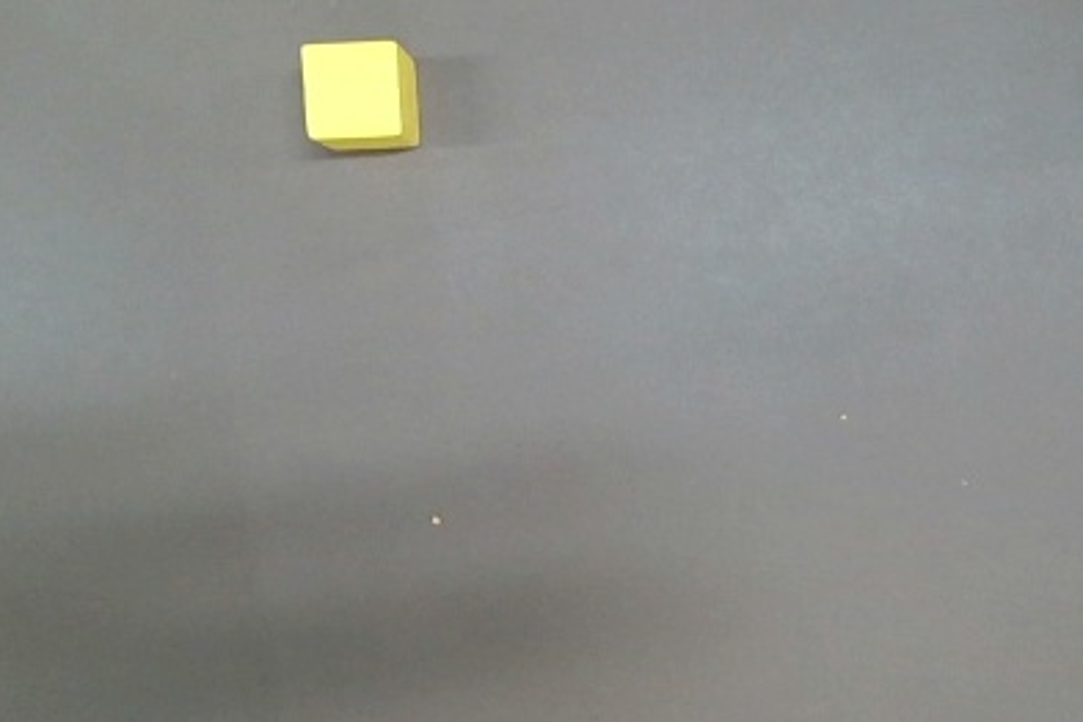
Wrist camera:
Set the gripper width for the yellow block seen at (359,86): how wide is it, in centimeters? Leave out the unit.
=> 5.6
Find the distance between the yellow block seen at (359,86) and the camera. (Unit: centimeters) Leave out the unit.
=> 54.9
